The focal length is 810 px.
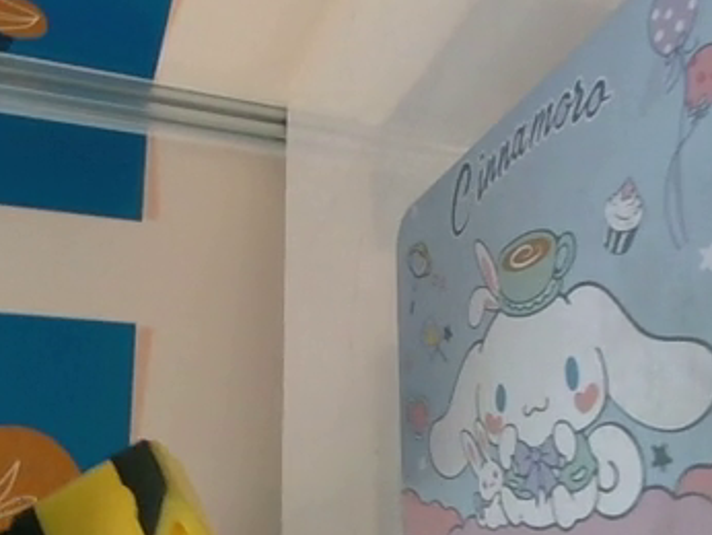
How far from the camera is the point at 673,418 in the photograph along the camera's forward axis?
161 mm

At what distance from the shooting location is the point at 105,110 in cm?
84.1

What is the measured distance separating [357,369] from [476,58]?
0.226 metres

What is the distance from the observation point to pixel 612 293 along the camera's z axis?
185mm

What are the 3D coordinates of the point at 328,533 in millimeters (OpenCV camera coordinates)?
(-20, 197, 579)

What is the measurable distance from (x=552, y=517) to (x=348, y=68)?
20.20 inches

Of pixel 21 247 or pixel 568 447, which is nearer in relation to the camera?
pixel 568 447

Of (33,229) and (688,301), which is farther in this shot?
(33,229)

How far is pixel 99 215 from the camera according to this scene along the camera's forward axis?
2.670ft

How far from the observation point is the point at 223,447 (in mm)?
775

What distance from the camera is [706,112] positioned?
16.4 centimetres

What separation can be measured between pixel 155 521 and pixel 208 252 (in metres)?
0.685

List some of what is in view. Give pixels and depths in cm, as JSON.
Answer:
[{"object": "pale blue cartoon tin", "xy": [696, 272], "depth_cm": 16.0}]

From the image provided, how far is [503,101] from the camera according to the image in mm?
406

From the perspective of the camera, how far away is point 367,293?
556 mm

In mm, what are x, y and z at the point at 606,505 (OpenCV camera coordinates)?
(57, 54, 177)

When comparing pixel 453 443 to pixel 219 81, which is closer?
pixel 453 443

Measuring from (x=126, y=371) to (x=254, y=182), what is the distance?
0.249 metres
